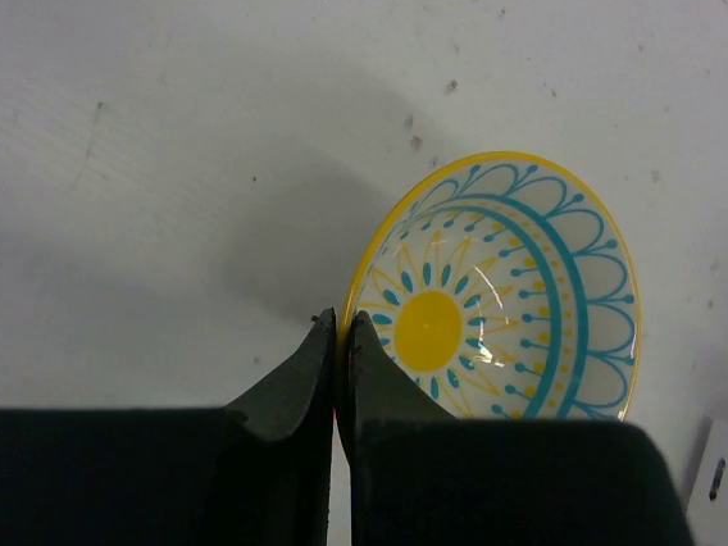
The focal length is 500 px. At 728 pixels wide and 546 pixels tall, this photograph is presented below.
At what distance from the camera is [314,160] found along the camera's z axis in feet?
0.763

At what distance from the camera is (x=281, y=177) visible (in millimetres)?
227

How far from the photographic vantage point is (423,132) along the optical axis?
254 mm

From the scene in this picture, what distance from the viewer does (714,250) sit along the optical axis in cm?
35.0

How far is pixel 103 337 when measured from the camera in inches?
7.94

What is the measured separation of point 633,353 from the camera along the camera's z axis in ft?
0.572

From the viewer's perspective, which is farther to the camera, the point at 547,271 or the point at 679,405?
the point at 679,405

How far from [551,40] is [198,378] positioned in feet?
0.865

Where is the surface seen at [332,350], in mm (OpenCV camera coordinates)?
(-7, 18, 117)

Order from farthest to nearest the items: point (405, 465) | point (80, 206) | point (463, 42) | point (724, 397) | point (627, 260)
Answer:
point (724, 397), point (463, 42), point (80, 206), point (627, 260), point (405, 465)

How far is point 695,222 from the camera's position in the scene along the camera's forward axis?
0.340 m

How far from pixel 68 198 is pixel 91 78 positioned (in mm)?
48

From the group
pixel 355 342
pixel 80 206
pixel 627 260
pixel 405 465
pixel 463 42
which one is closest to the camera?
pixel 405 465

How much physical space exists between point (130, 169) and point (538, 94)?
219mm

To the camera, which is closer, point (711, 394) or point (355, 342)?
point (355, 342)

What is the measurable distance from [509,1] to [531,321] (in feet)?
0.610

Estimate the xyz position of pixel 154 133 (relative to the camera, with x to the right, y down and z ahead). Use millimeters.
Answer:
(-87, -57, 205)

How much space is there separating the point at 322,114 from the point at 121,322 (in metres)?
0.127

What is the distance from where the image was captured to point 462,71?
0.858ft

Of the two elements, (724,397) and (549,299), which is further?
(724,397)

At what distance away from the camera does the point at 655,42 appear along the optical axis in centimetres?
31.7

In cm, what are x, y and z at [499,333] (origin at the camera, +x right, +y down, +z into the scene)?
(5.3, 2.4, 19.7)

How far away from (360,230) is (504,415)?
10.7 cm
